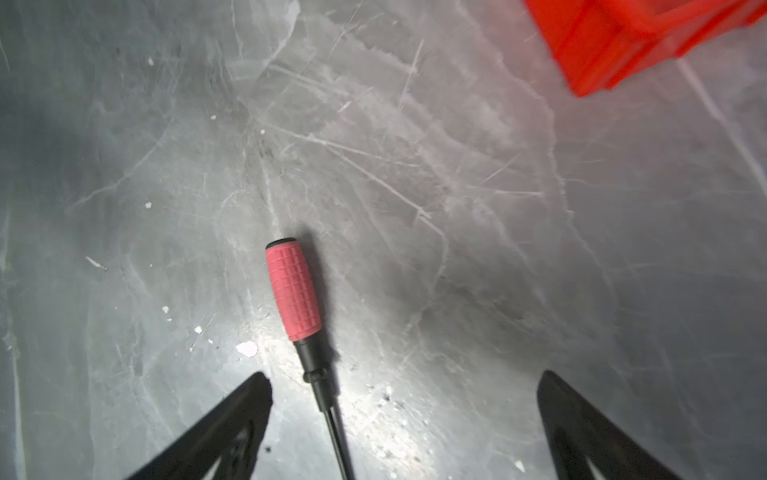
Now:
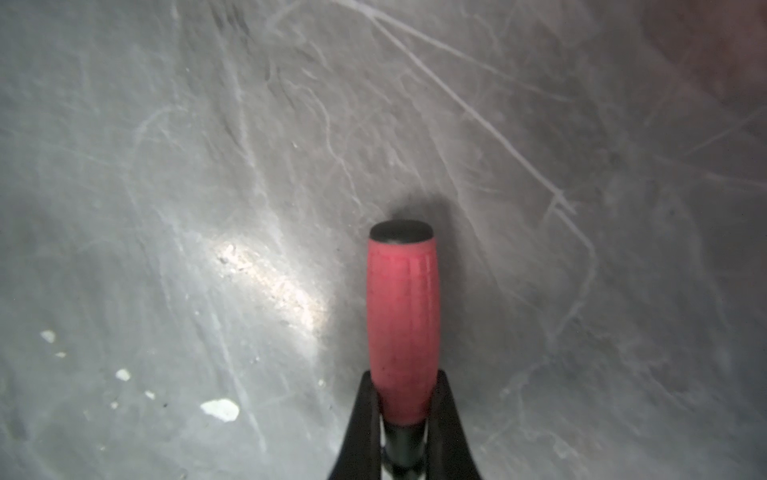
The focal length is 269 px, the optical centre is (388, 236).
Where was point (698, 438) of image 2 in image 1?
[541, 352]
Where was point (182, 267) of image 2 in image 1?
[235, 265]
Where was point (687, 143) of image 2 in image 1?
[481, 178]
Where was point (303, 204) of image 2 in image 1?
[294, 227]
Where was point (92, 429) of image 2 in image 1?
[177, 366]
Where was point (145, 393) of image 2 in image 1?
[208, 340]
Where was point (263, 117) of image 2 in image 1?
[277, 190]
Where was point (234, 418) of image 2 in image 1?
[253, 354]
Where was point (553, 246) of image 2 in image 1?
[422, 236]
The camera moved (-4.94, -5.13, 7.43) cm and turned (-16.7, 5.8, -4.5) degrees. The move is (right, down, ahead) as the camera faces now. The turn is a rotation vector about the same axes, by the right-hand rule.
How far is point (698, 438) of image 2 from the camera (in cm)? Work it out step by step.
Same point in image 1: (541, 352)
Lens distortion: small, but non-square pixels can throw off triangulation
Depth by eye ≈ 10.2 cm
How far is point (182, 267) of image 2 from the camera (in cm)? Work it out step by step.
Same point in image 1: (235, 265)
Lens distortion: small
Without the rotation = (235, 265) rotated by (16.7, -5.8, 4.5) degrees = (194, 171)
Disparity in y = 171 - 267 = -96 px
Pixels from centre = 171 - 236 = -65 px
Depth = (focal length · move down - pixels from centre · move ahead) / disparity = (269 · (-5.13) - (-65) · 7.43) / (-96) = (-1379.97 - (-482.95)) / (-96) = -897.02 / (-96) = 9.3 cm
